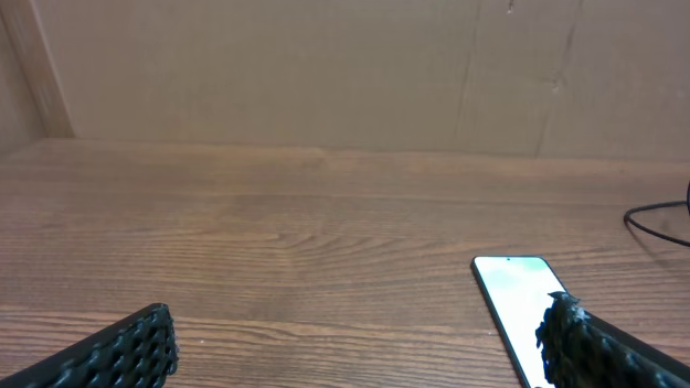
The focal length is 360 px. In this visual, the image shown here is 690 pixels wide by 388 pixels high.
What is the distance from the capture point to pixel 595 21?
0.520 m

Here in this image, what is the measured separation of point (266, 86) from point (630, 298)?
54.3 cm

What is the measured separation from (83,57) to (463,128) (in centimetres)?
62.7

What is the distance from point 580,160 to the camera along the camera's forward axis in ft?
1.964

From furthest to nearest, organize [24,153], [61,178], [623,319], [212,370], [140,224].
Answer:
[24,153] → [61,178] → [140,224] → [623,319] → [212,370]

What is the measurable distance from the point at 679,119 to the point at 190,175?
78.2cm

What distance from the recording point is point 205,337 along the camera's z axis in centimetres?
28.6

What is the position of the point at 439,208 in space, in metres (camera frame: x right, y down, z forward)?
(0.121, 0.019, 0.459)

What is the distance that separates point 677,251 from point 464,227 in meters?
0.231

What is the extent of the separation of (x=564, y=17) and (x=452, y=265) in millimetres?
422

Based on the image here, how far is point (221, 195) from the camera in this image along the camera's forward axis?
478 mm

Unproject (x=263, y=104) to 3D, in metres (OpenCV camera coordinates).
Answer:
(-0.135, -0.149, 0.597)

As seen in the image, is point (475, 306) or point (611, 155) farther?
point (611, 155)

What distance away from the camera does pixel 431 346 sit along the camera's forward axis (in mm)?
282

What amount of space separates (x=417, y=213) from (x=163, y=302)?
0.294 m

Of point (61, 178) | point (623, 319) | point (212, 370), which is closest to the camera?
point (212, 370)

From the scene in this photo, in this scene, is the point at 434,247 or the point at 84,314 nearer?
the point at 84,314

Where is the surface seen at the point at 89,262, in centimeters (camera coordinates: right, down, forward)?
(-25.7, 7.0, 36.0)

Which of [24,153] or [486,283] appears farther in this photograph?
[24,153]

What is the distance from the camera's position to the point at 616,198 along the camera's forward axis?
49.0cm

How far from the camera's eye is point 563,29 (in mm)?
526

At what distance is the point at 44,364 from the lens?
0.062m

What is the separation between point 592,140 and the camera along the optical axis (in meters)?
0.603
